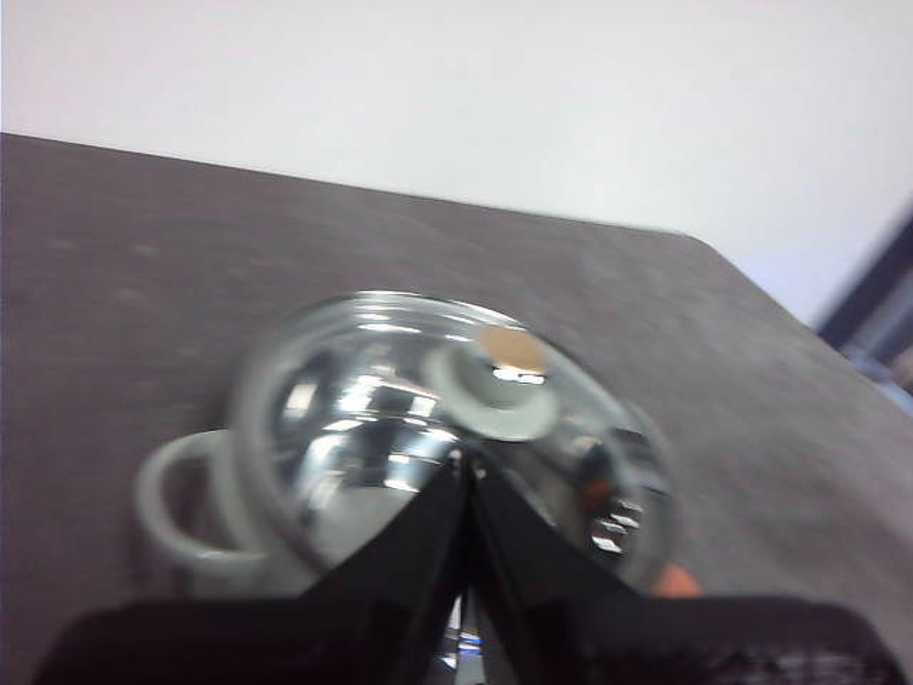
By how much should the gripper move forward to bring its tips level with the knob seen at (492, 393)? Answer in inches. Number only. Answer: 6.5
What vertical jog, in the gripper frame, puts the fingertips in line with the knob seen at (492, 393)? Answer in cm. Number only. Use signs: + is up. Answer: -5.8
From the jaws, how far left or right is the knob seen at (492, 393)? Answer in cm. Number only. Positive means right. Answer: 1.2
